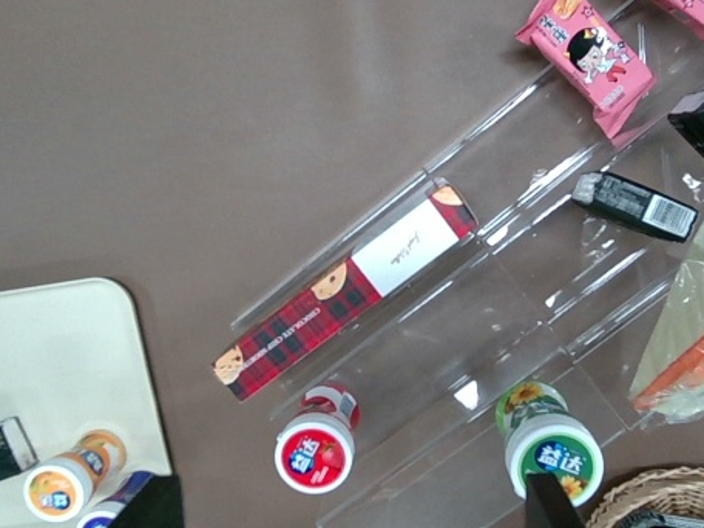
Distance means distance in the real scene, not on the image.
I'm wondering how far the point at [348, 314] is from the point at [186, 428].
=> 9.9 inches
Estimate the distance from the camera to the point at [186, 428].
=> 23.9 inches
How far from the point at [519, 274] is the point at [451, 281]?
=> 2.5 inches
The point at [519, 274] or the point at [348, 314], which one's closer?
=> the point at [348, 314]
